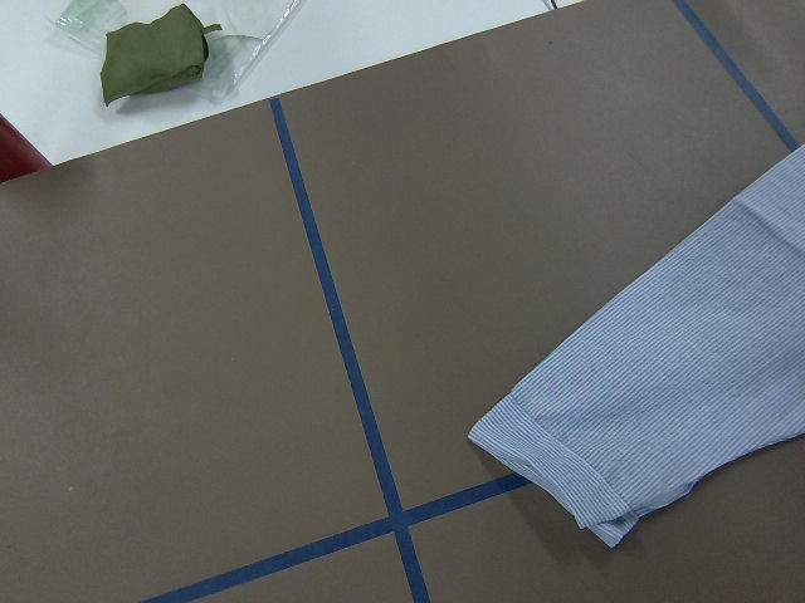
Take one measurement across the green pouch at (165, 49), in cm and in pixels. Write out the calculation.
Real span ≈ 12.8 cm
Endpoints: (102, 69), (206, 37)
Apparent span = √((206 − 102)² + (69 − 37)²) = 109 px
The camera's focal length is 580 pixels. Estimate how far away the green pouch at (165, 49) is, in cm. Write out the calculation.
Distance = focal length × real span ÷ apparent span = 580 × 12.8 ÷ 109 = 68.1 cm
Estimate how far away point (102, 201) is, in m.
0.524
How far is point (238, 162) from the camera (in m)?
0.528
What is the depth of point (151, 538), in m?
0.402
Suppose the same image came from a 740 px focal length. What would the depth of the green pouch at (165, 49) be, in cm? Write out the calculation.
Distance = focal length × real span ÷ apparent span = 740 × 12.8 ÷ 109 = 86.9 cm
